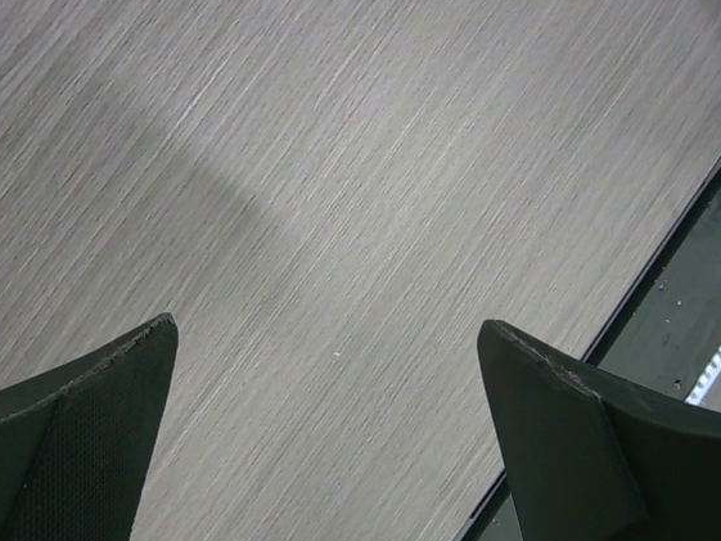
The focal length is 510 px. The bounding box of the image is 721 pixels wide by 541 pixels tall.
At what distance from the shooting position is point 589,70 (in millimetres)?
351

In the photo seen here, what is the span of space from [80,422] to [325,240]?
220 mm

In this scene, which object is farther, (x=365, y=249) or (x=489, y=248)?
(x=489, y=248)

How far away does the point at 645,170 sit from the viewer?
1.272ft

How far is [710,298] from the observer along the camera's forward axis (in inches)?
17.25

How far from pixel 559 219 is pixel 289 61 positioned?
218mm

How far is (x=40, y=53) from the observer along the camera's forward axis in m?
0.232

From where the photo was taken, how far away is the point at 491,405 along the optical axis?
5.49 inches

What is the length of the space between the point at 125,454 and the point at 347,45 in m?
0.248

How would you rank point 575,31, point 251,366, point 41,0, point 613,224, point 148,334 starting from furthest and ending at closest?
point 613,224 > point 575,31 > point 251,366 > point 41,0 > point 148,334

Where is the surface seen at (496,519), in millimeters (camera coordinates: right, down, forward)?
(106, 194, 397)

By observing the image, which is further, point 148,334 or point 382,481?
point 382,481

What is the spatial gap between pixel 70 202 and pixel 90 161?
2.3 cm

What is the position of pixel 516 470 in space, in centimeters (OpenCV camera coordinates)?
(3.7, 4.8, 12.3)

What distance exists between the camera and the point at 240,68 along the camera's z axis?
267 mm

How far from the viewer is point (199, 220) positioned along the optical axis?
273 millimetres

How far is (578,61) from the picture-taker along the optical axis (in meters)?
0.346

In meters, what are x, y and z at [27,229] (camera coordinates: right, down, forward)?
(-0.166, -0.020, 0.243)

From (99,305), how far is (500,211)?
0.254 m

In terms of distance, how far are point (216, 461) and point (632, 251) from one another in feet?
1.118

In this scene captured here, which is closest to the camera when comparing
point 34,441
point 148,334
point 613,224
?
point 34,441

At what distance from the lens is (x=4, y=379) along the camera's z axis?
251 mm

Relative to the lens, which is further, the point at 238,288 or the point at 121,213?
the point at 238,288
